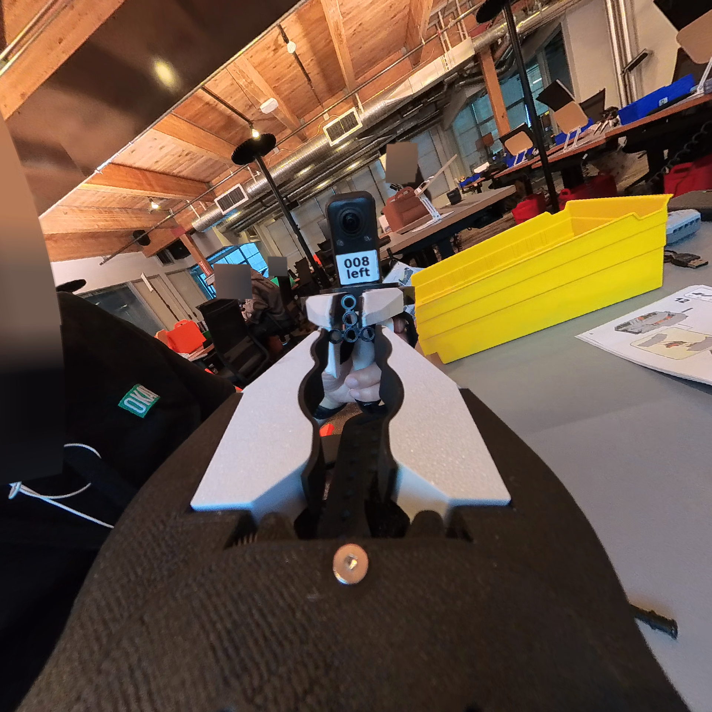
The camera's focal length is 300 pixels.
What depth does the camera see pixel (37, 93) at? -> 2461 mm
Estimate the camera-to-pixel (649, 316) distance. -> 316 mm
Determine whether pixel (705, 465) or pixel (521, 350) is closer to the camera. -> pixel (705, 465)
